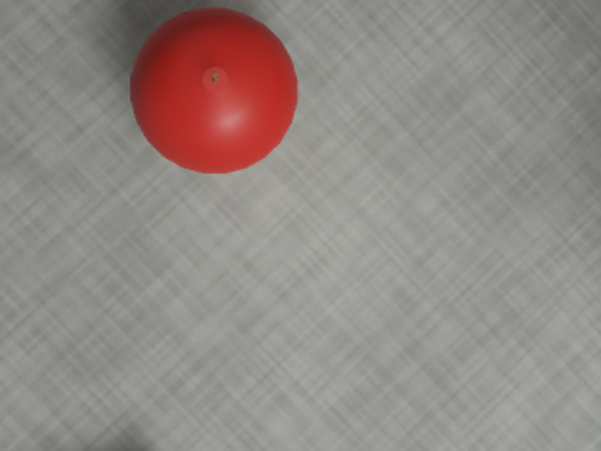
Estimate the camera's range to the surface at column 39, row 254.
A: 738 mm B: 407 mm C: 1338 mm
A
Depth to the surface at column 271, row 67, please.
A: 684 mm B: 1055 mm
A
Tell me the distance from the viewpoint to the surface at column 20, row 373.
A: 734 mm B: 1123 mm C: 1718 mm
A
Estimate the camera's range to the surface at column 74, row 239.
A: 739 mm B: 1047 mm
A
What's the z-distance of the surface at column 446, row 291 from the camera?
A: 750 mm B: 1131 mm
A
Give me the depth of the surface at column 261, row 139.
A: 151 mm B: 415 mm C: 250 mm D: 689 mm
D
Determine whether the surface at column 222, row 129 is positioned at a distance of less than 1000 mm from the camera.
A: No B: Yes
B
